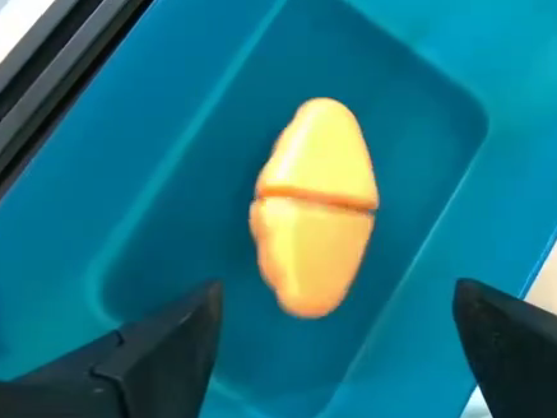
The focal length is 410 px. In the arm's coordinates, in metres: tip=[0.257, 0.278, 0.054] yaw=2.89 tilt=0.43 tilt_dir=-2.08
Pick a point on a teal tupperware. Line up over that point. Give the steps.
Teal tupperware: pixel (92, 251)
Going straight down, the gripper lands at: (330, 291)
Gap right in the picture: about -0.087 m
Gap up in the picture: about 0.014 m
Picture right, in the arm's axes = (cos(yaw), sin(yaw)) = (cos(2.89), sin(2.89)) = (-0.969, 0.249)
Picture up, in the arm's axes = (-sin(yaw), cos(yaw)) = (-0.249, -0.969)
Move = gap right * picture right + gap up * picture up = -0.087 * (-0.969, 0.249) + 0.014 * (-0.249, -0.969) = (0.081, -0.035) m
New position = tip + move = (0.257, 0.278) + (0.081, -0.035) = (0.338, 0.243) m
Distance to move = sqrt(0.081^2 + (-0.035)^2) = 0.088 m
Lined up before moving (within 0.02 m)? 0.088 >= 0.02, so no
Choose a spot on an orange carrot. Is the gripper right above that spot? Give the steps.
Orange carrot: pixel (314, 205)
Going straight down, the gripper lands at: (330, 291)
Gap right in the picture: about -0.006 m
Gap up in the picture: about 0.027 m
Picture right, in the arm's axes = (cos(yaw), sin(yaw)) = (cos(2.89), sin(2.89)) = (-0.969, 0.249)
Picture up, in the arm's axes = (-sin(yaw), cos(yaw)) = (-0.249, -0.969)
Move = gap right * picture right + gap up * picture up = -0.006 * (-0.969, 0.249) + 0.027 * (-0.249, -0.969) = (-0.001, -0.028) m
New position = tip + move = (0.257, 0.278) + (-0.001, -0.028) = (0.256, 0.250) m
Distance to move = sqrt((-0.001)^2 + (-0.028)^2) = 0.028 m
Lined up (within 0.02 m)? 0.028 >= 0.02, so no
